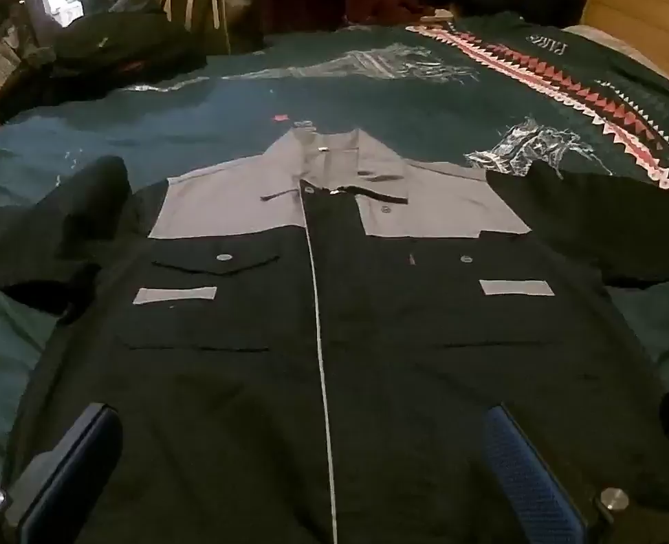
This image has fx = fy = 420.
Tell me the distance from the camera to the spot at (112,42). About 30.9 in
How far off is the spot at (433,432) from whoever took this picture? About 10.4 in
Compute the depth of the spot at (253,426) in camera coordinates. About 10.4 in
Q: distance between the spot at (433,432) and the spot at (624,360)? About 7.6 in
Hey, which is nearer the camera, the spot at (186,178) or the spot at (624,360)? The spot at (624,360)
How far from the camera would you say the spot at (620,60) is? About 29.9 in
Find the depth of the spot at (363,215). About 17.6 in
